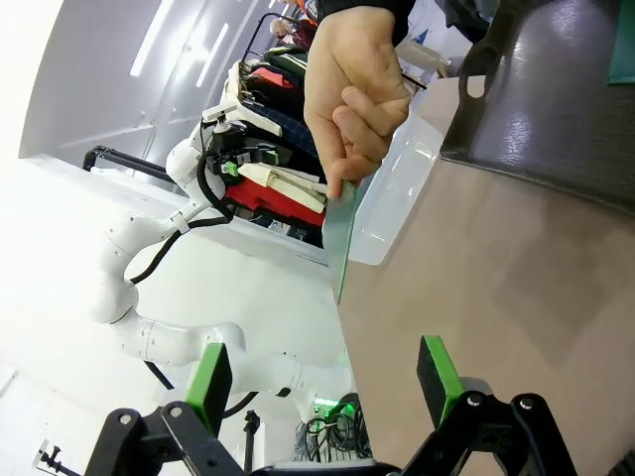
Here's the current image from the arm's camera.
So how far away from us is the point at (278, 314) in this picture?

About 6.6 feet.

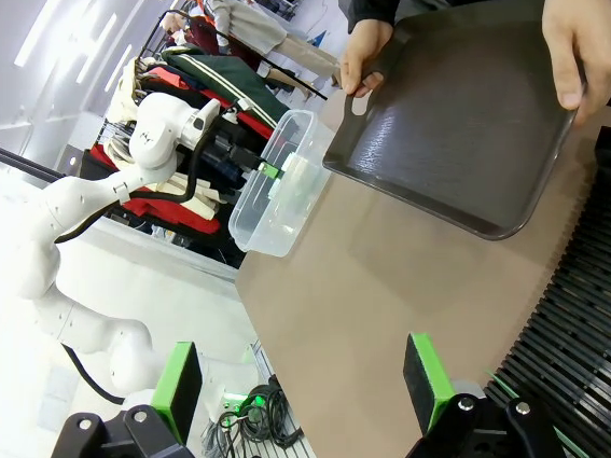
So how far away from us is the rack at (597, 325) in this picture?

About 0.9 feet.

